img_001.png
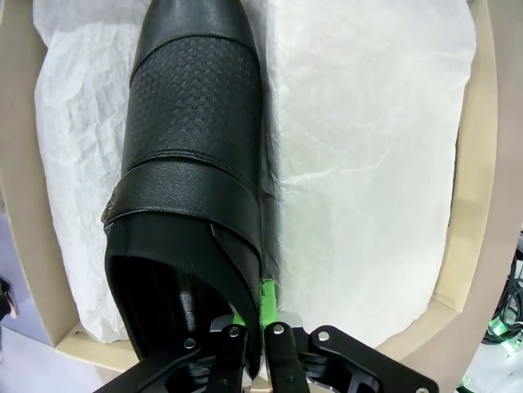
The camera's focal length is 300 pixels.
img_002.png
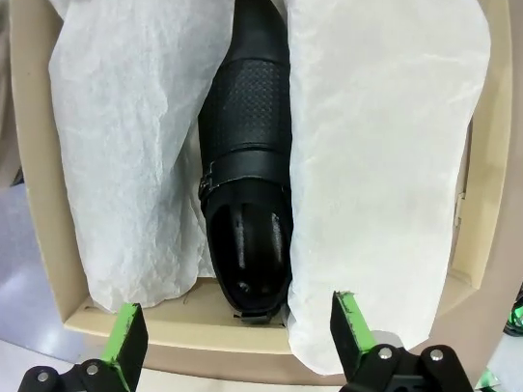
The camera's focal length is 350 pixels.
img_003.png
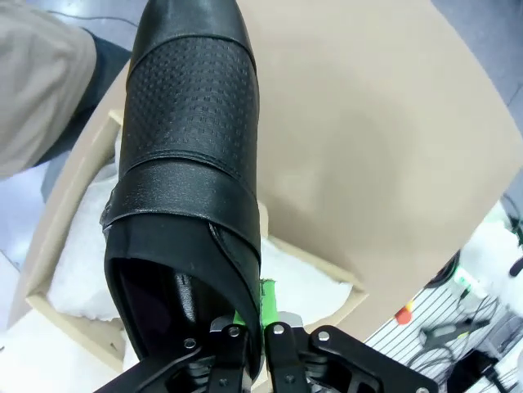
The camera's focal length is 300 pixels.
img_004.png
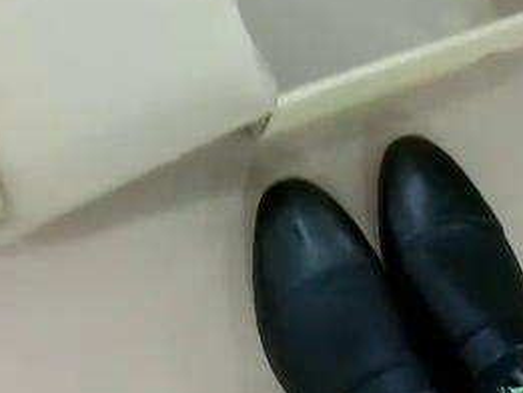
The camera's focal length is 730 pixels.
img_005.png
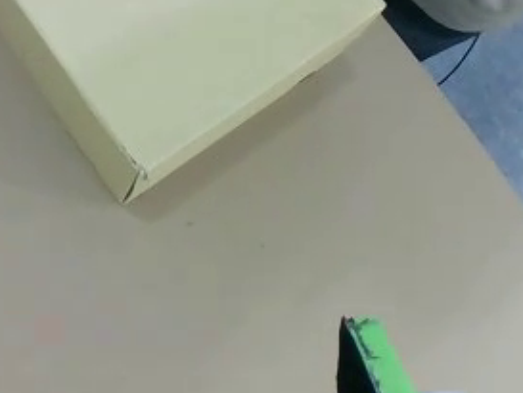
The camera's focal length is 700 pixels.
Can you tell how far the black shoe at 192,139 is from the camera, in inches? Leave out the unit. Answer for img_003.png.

4.1

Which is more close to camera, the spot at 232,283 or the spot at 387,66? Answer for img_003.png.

spot at 232,283

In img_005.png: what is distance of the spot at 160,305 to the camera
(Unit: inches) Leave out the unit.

19.2

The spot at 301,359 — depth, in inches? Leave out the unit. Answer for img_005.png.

19.5

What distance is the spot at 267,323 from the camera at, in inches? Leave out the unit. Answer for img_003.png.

4.2

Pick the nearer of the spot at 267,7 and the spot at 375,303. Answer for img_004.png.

spot at 375,303

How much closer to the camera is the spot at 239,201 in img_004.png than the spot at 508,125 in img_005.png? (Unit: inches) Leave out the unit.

42.5

